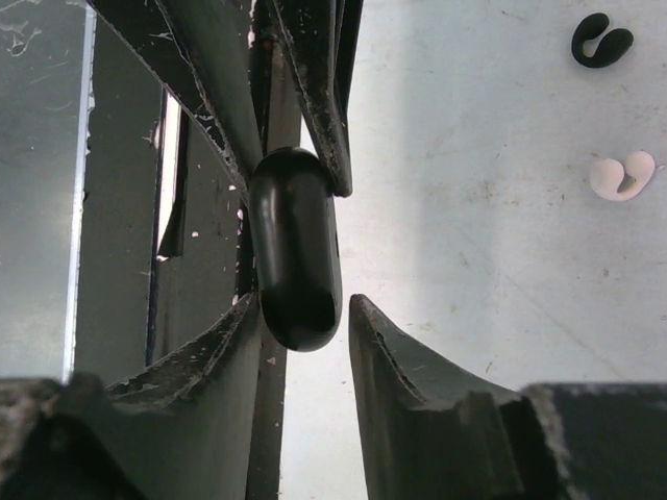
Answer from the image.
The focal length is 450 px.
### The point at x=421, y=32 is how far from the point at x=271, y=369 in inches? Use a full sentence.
The estimated distance from the point at x=421, y=32 to the point at x=271, y=369 is 8.7 in.

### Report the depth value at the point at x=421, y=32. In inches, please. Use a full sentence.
The photo places the point at x=421, y=32 at a depth of 10.1 in.

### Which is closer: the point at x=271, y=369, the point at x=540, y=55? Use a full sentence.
For the point at x=271, y=369 versus the point at x=540, y=55, closer to the camera is the point at x=540, y=55.

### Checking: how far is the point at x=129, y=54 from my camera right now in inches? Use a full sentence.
The camera sees the point at x=129, y=54 at a depth of 11.5 in.

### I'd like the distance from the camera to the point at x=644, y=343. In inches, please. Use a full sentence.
Looking through the camera, the point at x=644, y=343 is about 9.1 in away.

